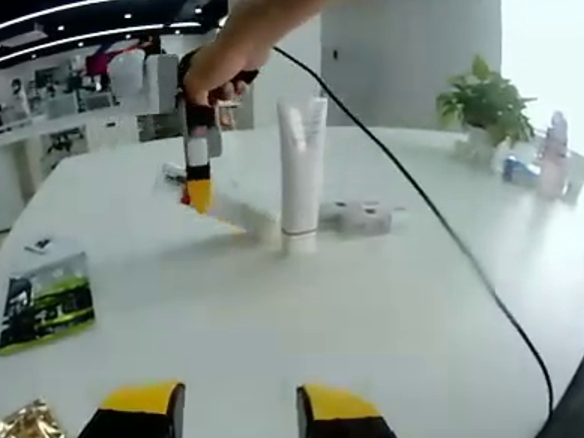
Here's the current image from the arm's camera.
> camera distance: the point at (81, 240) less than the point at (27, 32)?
Yes
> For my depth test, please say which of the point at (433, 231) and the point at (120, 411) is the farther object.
It's the point at (433, 231).
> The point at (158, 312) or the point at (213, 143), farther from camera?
The point at (213, 143) is the farther one.
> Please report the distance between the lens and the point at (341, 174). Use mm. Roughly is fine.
The point at (341, 174) sits about 709 mm away.
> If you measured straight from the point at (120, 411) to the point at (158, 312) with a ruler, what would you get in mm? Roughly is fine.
Roughly 225 mm.
